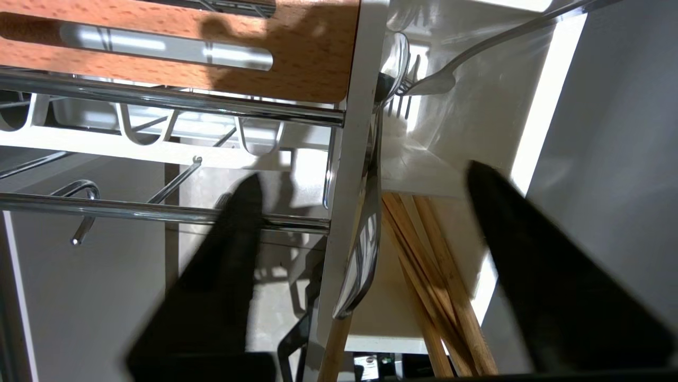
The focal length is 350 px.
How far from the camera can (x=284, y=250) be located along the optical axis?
78.9 cm

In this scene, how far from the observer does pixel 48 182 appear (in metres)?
0.356

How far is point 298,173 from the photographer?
0.737 metres
